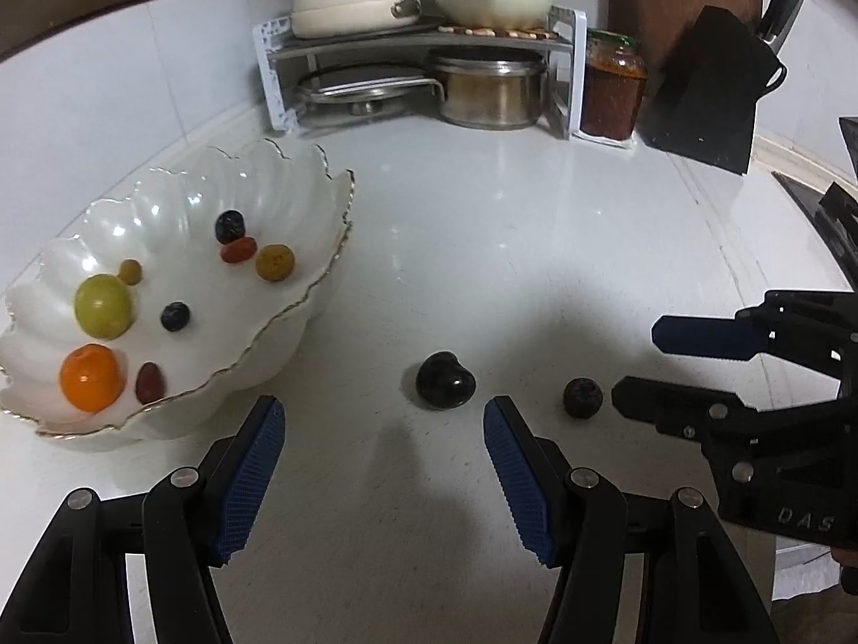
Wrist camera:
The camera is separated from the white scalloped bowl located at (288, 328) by 166 mm.
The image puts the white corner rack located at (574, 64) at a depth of 335 mm.
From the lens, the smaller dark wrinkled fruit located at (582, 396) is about 172 mm away.
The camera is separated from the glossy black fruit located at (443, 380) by 181 mm.
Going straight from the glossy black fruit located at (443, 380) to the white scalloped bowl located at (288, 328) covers 77 mm.
